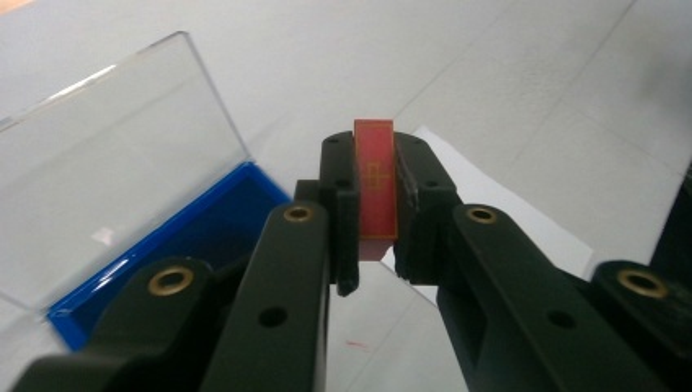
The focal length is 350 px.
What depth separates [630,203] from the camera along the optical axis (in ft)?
0.84

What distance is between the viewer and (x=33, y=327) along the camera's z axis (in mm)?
186

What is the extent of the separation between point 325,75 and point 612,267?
255 millimetres

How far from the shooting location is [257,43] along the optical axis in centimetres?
29.6

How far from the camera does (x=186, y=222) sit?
20.5 centimetres

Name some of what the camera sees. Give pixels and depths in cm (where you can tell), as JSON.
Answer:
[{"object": "thin red card", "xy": [372, 183], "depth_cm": 10.5}, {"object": "clear hinged lid", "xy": [115, 155]}, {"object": "blue box", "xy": [203, 237], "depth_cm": 20.2}]

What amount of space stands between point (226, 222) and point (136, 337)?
0.527 feet

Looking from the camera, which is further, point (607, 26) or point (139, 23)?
point (607, 26)

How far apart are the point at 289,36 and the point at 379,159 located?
240mm

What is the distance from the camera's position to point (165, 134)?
0.811 feet

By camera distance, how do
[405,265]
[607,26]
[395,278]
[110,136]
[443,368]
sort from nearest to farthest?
[405,265], [443,368], [395,278], [110,136], [607,26]

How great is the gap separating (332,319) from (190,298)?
0.15 meters

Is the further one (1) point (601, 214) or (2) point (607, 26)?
(2) point (607, 26)

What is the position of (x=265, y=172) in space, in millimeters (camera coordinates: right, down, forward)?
(-54, -16, 241)

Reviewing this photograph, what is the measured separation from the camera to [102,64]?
0.890ft

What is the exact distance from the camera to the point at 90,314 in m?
0.18

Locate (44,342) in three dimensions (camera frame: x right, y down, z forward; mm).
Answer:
(-157, 77, 183)

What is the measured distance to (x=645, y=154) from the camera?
0.919 ft
